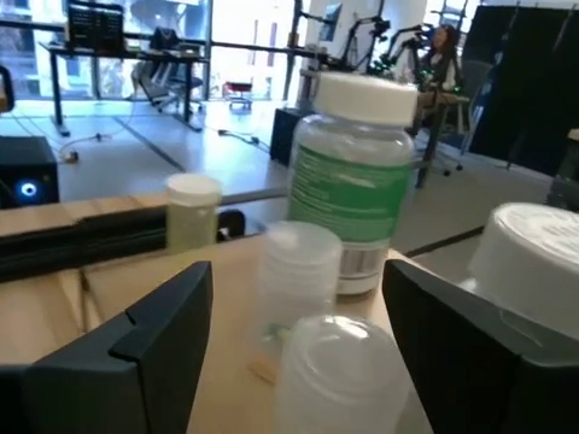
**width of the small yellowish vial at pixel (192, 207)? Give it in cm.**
~2.4 centimetres

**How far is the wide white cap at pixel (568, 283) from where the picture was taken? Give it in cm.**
~8.6 centimetres

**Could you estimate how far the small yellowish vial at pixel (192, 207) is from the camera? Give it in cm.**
~18.0 centimetres

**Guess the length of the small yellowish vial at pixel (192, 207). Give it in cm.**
~3.6 centimetres

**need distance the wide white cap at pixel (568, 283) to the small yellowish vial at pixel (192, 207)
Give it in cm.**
~14.0 centimetres

